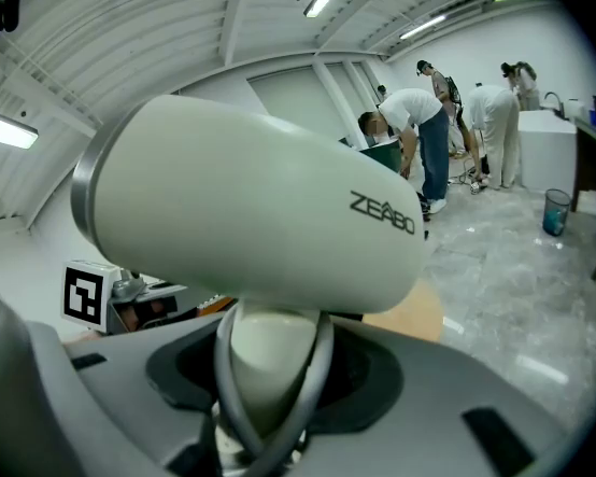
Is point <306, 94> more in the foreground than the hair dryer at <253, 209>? No
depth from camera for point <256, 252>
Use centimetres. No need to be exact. The camera is 6 cm from point <256, 252>.
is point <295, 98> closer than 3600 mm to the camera Yes
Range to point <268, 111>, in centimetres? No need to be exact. I'd say 213 cm.
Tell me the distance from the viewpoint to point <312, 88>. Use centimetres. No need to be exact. I'd estimate 237 cm.
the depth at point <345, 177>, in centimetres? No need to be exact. Its depth is about 7 cm.
